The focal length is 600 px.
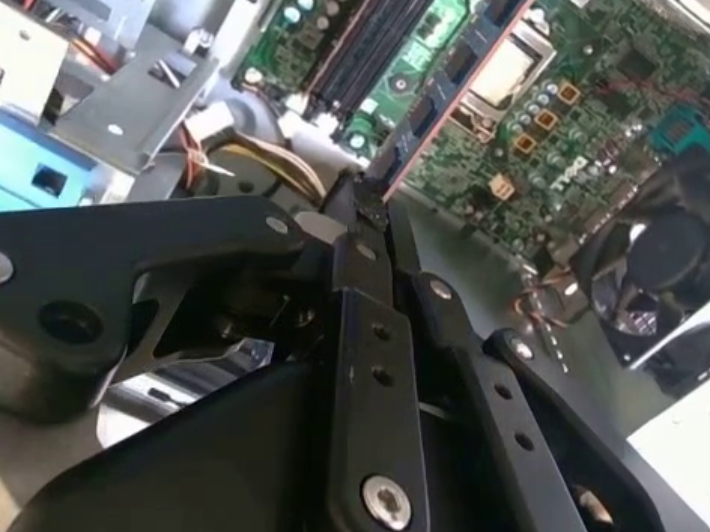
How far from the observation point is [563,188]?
1.244ft

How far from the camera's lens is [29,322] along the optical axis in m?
0.066

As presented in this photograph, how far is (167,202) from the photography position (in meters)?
0.100

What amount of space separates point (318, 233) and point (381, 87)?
238 mm

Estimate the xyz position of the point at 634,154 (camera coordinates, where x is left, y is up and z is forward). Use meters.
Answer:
(-0.172, 0.069, 0.364)

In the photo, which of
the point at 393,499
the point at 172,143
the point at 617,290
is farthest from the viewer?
the point at 172,143

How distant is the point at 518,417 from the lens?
8.8 centimetres

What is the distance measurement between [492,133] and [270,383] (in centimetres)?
30.2

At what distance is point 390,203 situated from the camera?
0.510 feet

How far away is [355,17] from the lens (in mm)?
303

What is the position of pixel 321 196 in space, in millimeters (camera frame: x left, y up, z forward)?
(21, 44, 370)

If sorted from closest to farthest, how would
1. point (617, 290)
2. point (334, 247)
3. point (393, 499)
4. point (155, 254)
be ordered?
point (393, 499) < point (155, 254) < point (334, 247) < point (617, 290)

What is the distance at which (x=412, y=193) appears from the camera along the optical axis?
0.382 metres

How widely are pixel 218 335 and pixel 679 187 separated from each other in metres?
0.280

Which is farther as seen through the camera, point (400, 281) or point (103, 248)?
point (400, 281)

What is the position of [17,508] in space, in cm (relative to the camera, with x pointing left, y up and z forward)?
(3.3, -2.4, 5.9)

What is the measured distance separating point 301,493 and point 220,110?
0.977ft

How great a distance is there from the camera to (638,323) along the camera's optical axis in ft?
0.929

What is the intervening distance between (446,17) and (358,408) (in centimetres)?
29.4

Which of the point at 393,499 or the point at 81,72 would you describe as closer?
the point at 393,499

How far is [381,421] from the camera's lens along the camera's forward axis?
75 millimetres

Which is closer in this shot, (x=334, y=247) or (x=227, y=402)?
(x=227, y=402)

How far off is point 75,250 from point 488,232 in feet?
1.128
